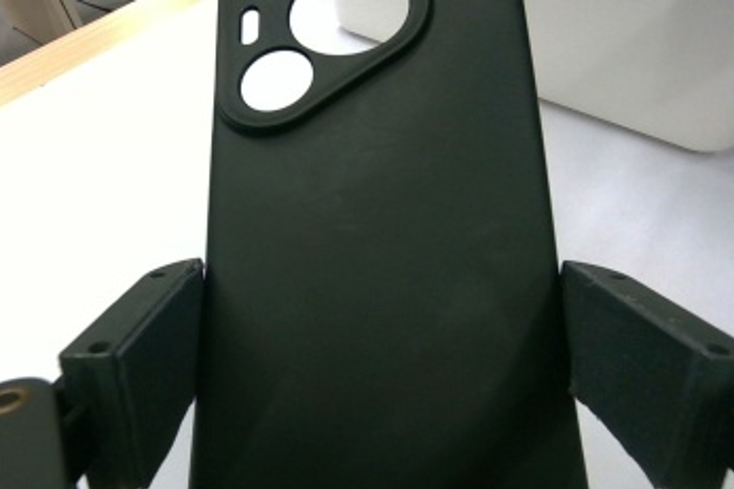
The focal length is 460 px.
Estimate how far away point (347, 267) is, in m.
0.086
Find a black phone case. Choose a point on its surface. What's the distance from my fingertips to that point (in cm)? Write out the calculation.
Where the fingertips would meet: pixel (381, 284), depth ≈ 11.4 cm
Black phone case: pixel (383, 401), depth ≈ 8.3 cm
Ahead = object depth − fingertip depth = 8.3 − 11.4 = -3.1 cm
Right of the fingertips ≈ -0.2 cm
Down from the fingertips ≈ 1.9 cm
Total distance = √(ahead² + right² + down²) = √((-3.1)² + (-0.2)² + 1.9²) = 3.6 cm
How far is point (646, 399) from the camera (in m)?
0.067
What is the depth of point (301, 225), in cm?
8.8
